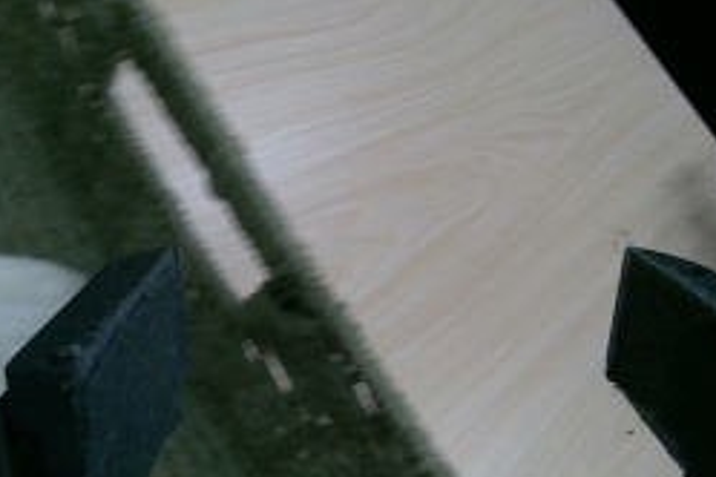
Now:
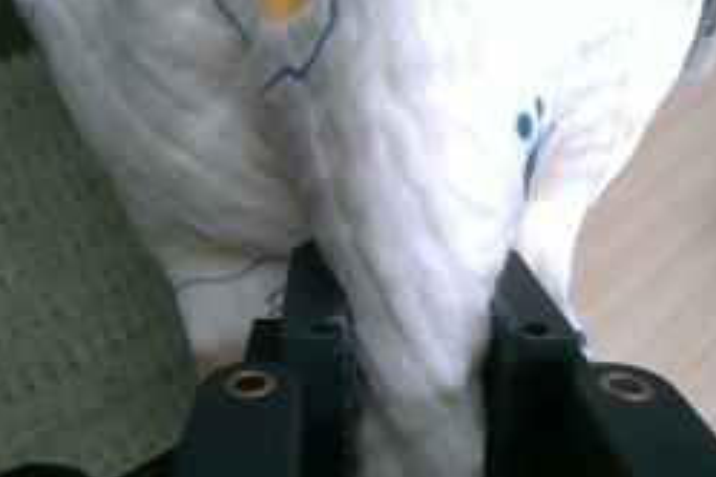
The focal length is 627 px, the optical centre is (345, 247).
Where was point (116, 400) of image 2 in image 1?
hidden
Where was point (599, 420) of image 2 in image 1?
on the gripper
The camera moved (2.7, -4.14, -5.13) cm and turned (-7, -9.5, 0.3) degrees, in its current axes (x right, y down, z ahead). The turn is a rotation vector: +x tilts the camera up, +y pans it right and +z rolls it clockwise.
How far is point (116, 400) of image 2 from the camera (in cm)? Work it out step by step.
Match in image 1: hidden, so can't triangulate
Depth by eye ≈ 28.5 cm
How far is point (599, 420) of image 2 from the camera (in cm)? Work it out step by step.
Match in image 1: it moves with the camera, so can't triangulate
Depth by eye ≈ 6.6 cm
